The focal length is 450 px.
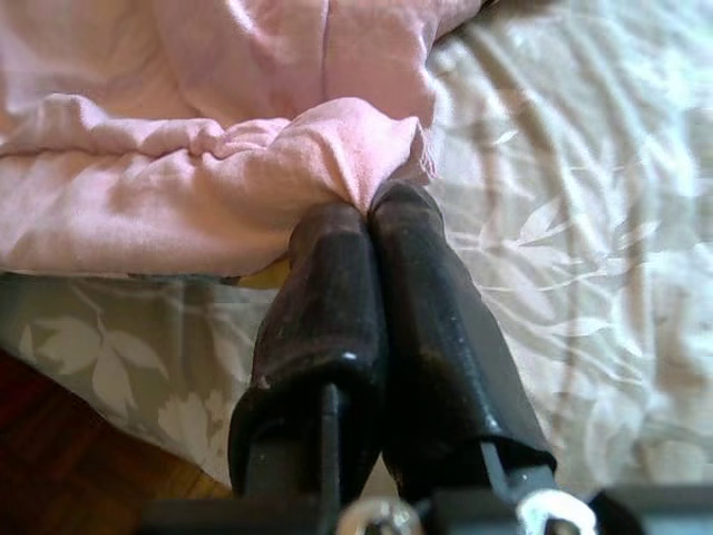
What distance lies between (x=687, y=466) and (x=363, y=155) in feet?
0.70

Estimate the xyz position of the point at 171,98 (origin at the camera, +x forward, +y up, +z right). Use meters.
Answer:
(0.205, 0.076, -0.084)

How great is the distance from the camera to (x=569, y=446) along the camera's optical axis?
20.4cm

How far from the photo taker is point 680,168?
0.28m

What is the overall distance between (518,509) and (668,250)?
255mm

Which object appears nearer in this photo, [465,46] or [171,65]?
[171,65]

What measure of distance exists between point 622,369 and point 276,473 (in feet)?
0.69

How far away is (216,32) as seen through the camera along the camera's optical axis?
185 millimetres

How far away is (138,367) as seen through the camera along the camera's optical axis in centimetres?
23.3

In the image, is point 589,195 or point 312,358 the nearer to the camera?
point 312,358

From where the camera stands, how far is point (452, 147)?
27.7cm

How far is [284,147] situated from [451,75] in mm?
238

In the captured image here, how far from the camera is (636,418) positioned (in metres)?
0.21

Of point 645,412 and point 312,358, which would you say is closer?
point 312,358

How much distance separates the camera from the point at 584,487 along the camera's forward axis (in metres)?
0.20

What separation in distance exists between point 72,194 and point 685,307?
293 mm

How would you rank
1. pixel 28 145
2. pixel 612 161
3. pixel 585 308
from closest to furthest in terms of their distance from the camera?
1. pixel 28 145
2. pixel 585 308
3. pixel 612 161

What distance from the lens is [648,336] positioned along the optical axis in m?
0.23

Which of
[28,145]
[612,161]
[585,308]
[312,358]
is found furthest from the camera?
[612,161]

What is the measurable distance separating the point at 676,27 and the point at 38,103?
420mm

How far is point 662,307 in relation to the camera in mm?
235

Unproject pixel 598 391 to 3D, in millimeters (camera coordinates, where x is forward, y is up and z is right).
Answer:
(213, -61, 118)

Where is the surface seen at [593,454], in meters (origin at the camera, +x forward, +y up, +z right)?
(0.202, -0.086, 0.110)
